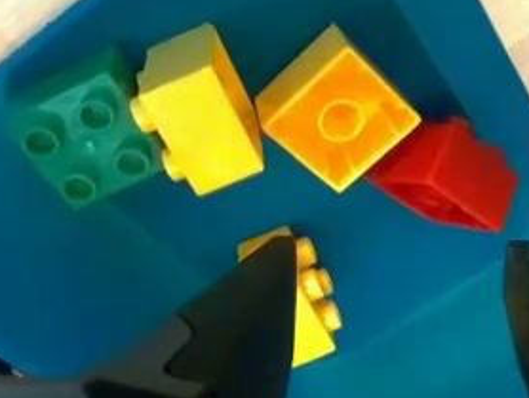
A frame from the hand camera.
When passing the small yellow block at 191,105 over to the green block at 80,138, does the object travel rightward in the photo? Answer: no
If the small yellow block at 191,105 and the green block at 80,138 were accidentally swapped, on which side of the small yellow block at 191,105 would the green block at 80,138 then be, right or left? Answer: right
